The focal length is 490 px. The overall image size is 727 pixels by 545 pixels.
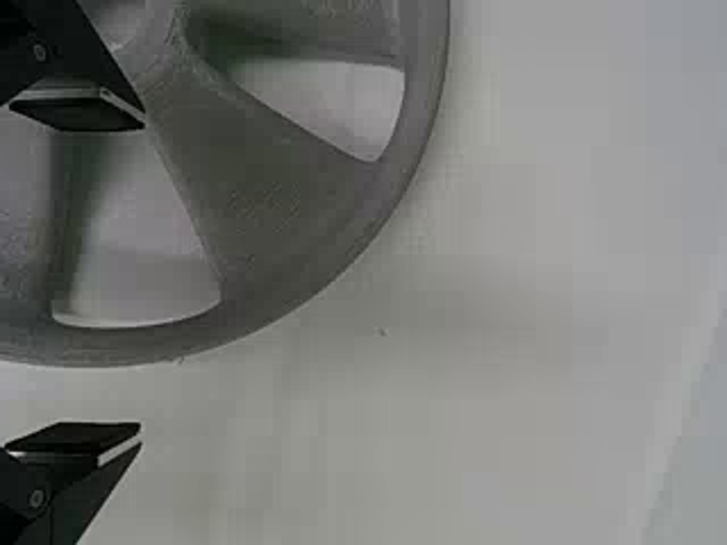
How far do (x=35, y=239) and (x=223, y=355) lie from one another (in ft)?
0.34

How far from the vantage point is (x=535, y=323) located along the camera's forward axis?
0.30 metres

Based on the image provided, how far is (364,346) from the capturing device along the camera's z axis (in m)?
0.28

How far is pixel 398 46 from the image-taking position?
24.3 centimetres

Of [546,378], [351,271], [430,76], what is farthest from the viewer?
[546,378]

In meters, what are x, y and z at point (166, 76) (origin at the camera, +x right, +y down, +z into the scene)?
(-0.087, -0.087, 0.217)

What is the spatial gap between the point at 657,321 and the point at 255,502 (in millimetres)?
277

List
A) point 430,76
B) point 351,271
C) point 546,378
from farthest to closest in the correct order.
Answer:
1. point 546,378
2. point 351,271
3. point 430,76

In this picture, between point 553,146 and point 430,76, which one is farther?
point 553,146

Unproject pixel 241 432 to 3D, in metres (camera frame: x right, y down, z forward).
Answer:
(-0.067, 0.089, 0.271)

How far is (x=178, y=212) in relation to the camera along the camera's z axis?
0.24 m

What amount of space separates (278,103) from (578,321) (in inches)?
8.62

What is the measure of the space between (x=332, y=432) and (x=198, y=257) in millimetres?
125

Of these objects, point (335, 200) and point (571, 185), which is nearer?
point (335, 200)

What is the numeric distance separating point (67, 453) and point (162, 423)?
15.0 centimetres

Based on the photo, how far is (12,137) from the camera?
20.9cm

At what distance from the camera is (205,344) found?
8.57 inches

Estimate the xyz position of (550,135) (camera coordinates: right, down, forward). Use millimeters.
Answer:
(108, -79, 281)

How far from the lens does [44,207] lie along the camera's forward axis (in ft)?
0.72

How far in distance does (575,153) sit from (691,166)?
0.08 m

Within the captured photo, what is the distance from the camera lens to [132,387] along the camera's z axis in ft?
0.84

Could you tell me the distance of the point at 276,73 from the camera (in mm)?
243

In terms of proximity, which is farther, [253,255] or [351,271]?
[351,271]
